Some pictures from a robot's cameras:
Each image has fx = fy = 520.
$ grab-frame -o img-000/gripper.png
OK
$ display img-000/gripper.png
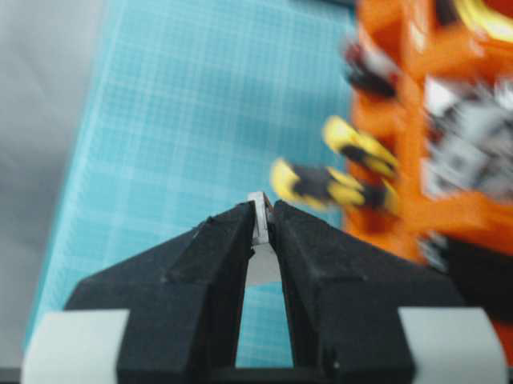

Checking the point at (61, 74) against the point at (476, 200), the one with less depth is the point at (476, 200).
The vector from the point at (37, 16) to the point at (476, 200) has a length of 495 mm.
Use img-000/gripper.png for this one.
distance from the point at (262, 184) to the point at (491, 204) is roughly 308 mm
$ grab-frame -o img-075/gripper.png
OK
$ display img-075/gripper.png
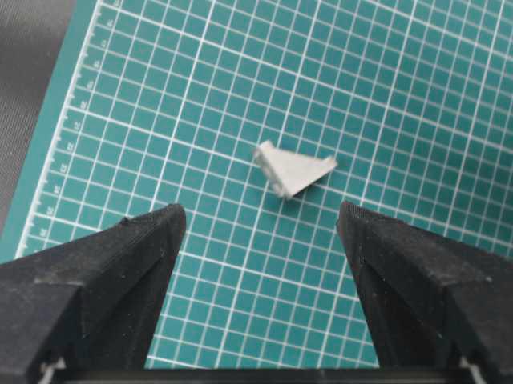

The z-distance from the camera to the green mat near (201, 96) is 251 mm.
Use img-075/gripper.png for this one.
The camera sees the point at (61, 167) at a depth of 239 mm.
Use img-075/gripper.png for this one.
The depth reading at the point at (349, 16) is 268 mm.
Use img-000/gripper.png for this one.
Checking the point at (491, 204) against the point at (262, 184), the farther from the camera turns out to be the point at (262, 184).
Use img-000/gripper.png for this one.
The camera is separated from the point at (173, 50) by 580 mm.
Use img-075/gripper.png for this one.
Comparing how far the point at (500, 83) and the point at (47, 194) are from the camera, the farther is the point at (500, 83).
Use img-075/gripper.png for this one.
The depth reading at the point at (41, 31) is 243 mm.
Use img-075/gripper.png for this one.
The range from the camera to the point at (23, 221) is 235 mm.
